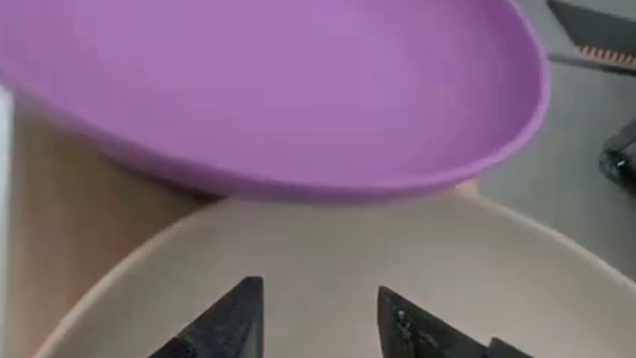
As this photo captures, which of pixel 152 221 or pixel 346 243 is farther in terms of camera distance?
pixel 346 243

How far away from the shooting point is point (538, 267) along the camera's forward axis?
0.195 metres

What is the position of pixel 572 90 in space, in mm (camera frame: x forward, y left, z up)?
(2449, -1198, 414)

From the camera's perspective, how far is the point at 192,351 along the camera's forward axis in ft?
0.221

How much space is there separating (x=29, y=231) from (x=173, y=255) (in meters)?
0.044

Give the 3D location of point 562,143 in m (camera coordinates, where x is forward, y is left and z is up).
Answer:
(2.166, -1.025, 0.143)

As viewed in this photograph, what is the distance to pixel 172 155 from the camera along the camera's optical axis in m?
0.117

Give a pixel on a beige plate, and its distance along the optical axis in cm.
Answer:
[504,299], 19.4 cm

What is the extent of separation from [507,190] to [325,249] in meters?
1.810

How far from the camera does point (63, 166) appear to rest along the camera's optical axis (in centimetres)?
15.0

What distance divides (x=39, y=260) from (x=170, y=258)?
0.038m

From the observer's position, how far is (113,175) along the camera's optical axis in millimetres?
154

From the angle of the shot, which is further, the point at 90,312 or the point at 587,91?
the point at 587,91

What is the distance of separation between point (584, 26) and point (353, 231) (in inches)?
125.91

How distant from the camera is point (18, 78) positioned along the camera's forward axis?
0.120 meters

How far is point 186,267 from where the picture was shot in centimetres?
14.2

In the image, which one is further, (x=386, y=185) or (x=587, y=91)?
(x=587, y=91)

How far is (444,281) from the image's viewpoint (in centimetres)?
18.9
